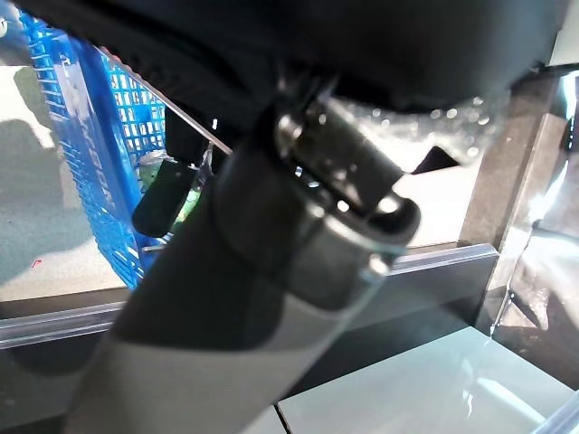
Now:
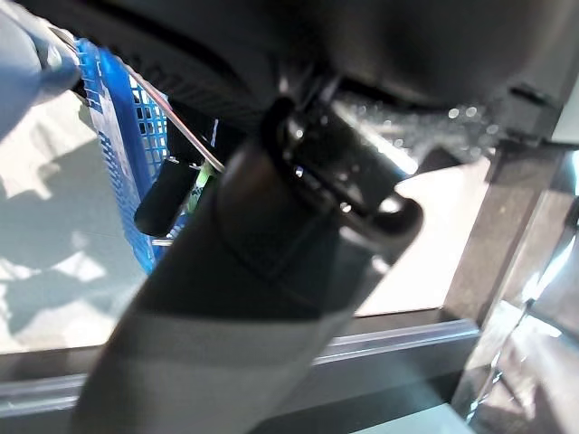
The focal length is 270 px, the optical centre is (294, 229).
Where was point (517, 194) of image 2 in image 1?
[520, 123]
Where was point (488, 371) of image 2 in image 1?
[503, 294]
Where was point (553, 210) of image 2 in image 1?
[552, 132]
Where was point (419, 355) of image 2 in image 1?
[452, 274]
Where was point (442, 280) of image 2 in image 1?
[458, 213]
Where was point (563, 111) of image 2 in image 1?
[557, 37]
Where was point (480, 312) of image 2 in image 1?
[496, 236]
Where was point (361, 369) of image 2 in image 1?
[408, 285]
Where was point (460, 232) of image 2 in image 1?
[472, 166]
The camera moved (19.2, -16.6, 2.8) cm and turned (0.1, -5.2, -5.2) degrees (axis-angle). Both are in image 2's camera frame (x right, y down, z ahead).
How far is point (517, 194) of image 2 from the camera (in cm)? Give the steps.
Match in image 1: (520, 123)
Lens distortion: small
Corrected for the turn = (520, 123) rotated by (-0.1, 5.2, 5.2) degrees = (575, 138)
Shift in x = 575 - 517 = 58 px
Pixels from centre = 575 - 294 = 281 px
Depth = (focal length * move right - pixels from centre * move ahead) / shift = (270 * 19.2 - 281 * 2.8) / 58 = (5184 - 786.8) / 58 = 4397.2 / 58 = 75.8 cm
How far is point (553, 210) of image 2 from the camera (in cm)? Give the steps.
Match in image 1: (552, 132)
Lens distortion: small
Corrected for the turn = (552, 132) rotated by (-0.1, 5.2, 5.2) degrees = (612, 150)
Shift in y = 150 - 210 = -60 px
Pixels from centre = 150 - 229 = -79 px
Depth = (focal length * move down - pixels from centre * move ahead) / shift = (270 * (-16.6) - (-79) * 2.8) / (-60) = (-4482 - (-221.2)) / (-60) = -4260.8 / (-60) = 71.0 cm
